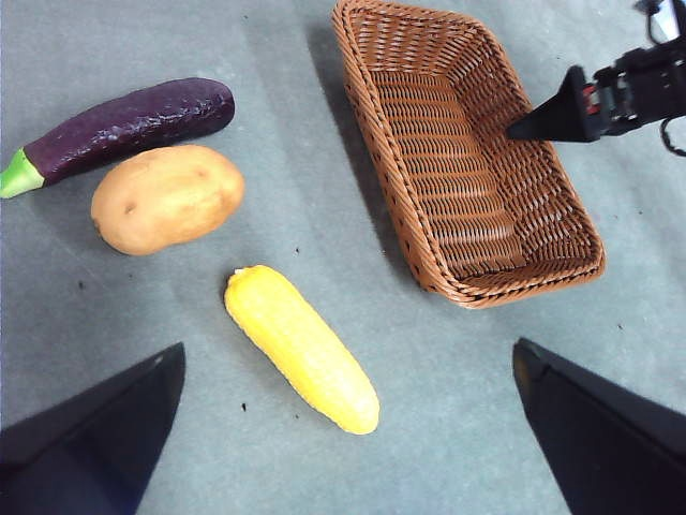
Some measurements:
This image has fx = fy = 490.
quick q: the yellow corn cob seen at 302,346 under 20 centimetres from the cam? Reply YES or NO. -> NO
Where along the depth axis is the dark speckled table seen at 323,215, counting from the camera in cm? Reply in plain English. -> The dark speckled table seen at 323,215 has a depth from the camera of 40 centimetres.
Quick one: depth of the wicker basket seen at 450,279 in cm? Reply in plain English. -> From the look of it, the wicker basket seen at 450,279 is 34 centimetres from the camera.
